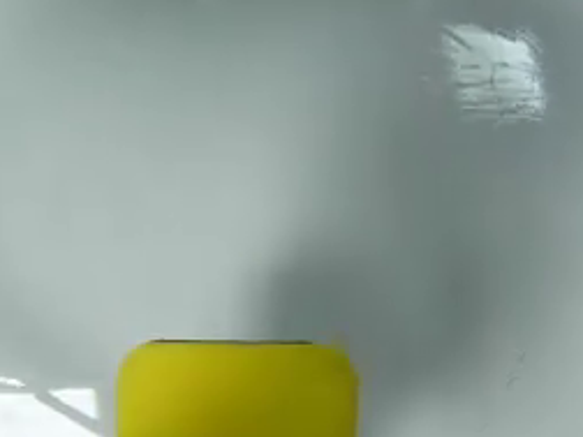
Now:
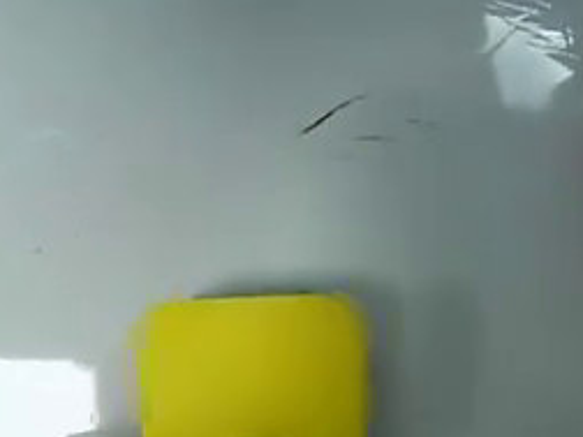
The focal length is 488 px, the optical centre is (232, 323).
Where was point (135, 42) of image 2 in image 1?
[404, 344]
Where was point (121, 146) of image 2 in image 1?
[405, 421]
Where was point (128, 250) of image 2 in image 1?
out of view
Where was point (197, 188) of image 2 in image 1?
out of view
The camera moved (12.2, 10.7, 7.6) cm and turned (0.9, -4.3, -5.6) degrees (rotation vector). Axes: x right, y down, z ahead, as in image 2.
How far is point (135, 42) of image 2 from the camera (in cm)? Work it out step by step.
Match in image 1: (404, 344)
Lens distortion: too large to triangulate
Estimated depth ≈ 13.0 cm
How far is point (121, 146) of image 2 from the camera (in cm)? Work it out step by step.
Match in image 1: (405, 421)
Lens distortion: too large to triangulate
Estimated depth ≈ 13.0 cm
